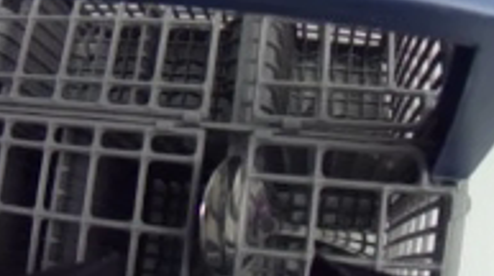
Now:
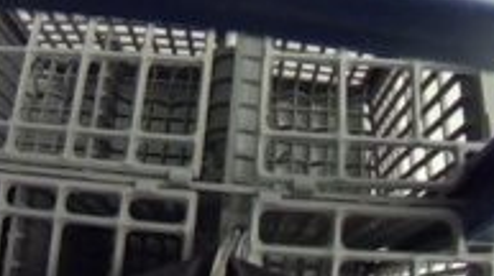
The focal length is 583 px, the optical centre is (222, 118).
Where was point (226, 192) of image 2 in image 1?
[230, 130]
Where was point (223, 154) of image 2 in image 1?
[233, 100]
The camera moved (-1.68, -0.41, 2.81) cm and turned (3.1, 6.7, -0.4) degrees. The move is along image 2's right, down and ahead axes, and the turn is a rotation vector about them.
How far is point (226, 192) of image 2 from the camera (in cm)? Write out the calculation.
In image 1: (230, 130)
Lens distortion: small
Corrected for the turn = (230, 130) rotated by (-3.1, -6.7, 0.4) degrees = (161, 162)
Shift in x = 161 - 226 = -65 px
Pixels from centre = 161 - 222 = -61 px
Depth = (focal length * move right - pixels from centre * move ahead) / shift = (583 * (-1.68) - (-61) * 2.81) / (-65) = (-979.44 - (-171.41)) / (-65) = -808.03 / (-65) = 12.4 cm
